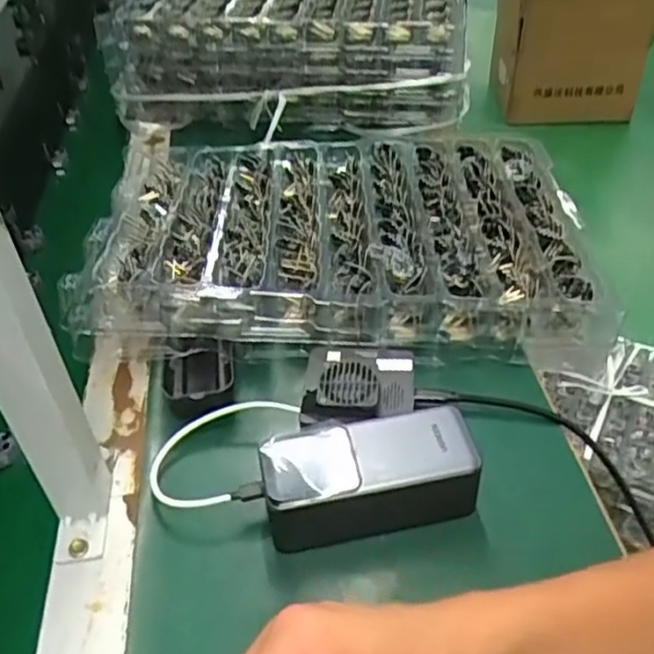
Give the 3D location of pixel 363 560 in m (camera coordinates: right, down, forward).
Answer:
(0.023, 0.146, 0.430)

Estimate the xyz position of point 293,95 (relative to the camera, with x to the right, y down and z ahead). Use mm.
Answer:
(-38, -258, 765)

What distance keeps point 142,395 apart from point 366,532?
20.2 cm

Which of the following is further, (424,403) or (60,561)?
(424,403)

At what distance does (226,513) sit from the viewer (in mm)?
430

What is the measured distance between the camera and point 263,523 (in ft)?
1.397

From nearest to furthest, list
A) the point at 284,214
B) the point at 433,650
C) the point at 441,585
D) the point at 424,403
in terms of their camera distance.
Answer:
the point at 433,650 < the point at 441,585 < the point at 424,403 < the point at 284,214

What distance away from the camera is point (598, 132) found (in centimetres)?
214.8

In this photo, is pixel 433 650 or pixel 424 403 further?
pixel 424 403

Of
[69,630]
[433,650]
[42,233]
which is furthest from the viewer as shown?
[42,233]

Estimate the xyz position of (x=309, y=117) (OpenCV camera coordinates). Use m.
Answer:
(-0.019, -0.238, 0.778)

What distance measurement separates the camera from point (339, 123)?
791 millimetres

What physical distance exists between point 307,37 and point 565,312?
408mm

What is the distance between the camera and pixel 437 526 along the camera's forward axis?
1.412ft

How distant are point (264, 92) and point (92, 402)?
0.409m

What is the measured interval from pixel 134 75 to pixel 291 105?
0.588ft

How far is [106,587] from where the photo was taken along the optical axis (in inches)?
16.08

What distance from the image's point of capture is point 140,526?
1.420ft

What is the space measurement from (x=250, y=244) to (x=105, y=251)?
0.110 metres

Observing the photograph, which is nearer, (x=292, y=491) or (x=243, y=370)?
(x=292, y=491)

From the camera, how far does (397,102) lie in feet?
2.474

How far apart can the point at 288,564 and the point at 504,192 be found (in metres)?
0.381

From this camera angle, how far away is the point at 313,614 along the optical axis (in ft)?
0.891
